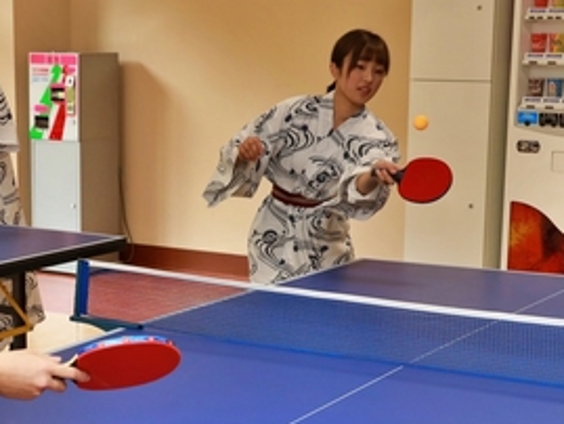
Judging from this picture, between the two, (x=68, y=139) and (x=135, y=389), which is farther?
(x=68, y=139)

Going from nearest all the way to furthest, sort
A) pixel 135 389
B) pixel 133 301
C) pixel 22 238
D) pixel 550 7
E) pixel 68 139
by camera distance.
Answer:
pixel 135 389 < pixel 133 301 < pixel 22 238 < pixel 550 7 < pixel 68 139

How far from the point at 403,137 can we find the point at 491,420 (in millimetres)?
5118

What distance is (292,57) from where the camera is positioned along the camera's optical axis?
26.5ft

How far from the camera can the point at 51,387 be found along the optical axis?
194 centimetres

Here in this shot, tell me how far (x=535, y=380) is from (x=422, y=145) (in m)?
4.15

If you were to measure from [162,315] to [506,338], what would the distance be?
33.4 inches

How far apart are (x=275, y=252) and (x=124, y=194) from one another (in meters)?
4.34

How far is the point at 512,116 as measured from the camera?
22.1 feet

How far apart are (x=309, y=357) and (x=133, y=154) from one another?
5836 mm

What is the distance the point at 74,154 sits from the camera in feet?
27.2

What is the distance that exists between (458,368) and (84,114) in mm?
5647

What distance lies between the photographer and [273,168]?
182 inches

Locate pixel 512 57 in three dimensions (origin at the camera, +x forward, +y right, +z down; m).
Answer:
(6.74, 1.11, -0.75)

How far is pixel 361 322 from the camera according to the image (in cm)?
340

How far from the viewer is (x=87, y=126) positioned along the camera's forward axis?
8.34 meters

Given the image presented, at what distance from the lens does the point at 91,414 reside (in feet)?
8.47

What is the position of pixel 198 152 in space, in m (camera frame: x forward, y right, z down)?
(8.51, -0.52, -0.37)

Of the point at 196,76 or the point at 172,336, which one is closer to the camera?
the point at 172,336

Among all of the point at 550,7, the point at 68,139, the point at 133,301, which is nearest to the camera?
the point at 133,301

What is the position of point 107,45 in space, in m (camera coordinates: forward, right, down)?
(8.81, -1.13, -1.08)

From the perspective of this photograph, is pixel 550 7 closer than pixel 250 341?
No

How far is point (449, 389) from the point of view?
9.34 ft
